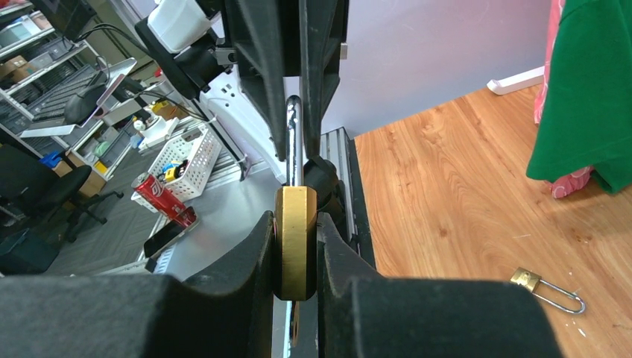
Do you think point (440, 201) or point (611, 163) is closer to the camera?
point (611, 163)

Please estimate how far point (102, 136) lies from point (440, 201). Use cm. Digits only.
462.6

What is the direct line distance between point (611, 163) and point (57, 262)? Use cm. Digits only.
381.4

